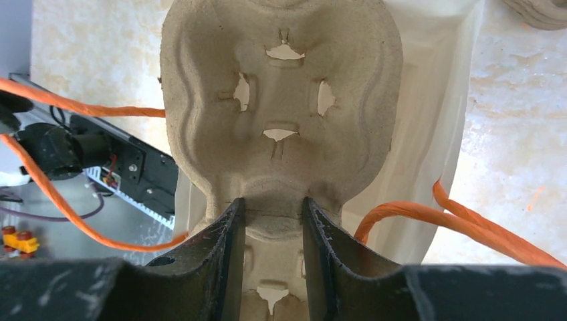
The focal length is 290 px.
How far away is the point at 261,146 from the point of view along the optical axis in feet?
0.54

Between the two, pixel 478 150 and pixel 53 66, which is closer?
pixel 478 150

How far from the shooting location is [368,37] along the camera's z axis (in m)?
0.12

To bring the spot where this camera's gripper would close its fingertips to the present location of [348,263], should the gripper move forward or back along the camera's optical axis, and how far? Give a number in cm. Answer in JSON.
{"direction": "back", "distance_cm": 7.9}

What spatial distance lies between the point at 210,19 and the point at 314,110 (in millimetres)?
71

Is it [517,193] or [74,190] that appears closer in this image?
[517,193]

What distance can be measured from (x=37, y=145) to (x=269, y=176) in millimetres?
464

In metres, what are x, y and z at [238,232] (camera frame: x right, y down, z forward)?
(-0.015, 0.023, 0.096)

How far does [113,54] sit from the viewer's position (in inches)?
20.35

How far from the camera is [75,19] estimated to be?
0.53m

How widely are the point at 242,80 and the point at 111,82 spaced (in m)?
0.49

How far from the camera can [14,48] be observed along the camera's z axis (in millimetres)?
614

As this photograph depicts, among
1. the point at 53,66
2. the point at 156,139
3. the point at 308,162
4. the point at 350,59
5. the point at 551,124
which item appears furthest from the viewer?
the point at 53,66

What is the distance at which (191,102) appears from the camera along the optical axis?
0.439 feet

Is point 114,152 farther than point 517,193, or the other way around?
point 114,152

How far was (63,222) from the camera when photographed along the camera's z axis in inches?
26.18

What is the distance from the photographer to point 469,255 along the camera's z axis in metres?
0.36

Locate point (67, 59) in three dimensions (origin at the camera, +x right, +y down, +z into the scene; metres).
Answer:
(-0.425, -0.202, 0.563)

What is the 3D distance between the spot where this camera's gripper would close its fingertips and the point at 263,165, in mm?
21

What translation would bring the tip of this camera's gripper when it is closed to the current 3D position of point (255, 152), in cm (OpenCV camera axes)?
(-1.2, -2.6, 1.3)

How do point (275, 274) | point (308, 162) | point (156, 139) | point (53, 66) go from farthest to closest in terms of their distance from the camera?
1. point (53, 66)
2. point (156, 139)
3. point (275, 274)
4. point (308, 162)

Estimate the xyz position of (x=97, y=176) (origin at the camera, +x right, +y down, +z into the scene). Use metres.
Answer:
(-0.382, 0.030, 0.589)

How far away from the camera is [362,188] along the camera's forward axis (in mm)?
142

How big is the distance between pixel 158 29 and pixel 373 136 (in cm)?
46.7

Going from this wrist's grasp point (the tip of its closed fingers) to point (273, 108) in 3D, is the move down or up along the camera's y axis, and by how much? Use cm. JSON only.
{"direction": "up", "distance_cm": 5.2}

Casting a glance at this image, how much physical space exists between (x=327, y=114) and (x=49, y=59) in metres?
0.68

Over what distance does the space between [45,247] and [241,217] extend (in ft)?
2.81
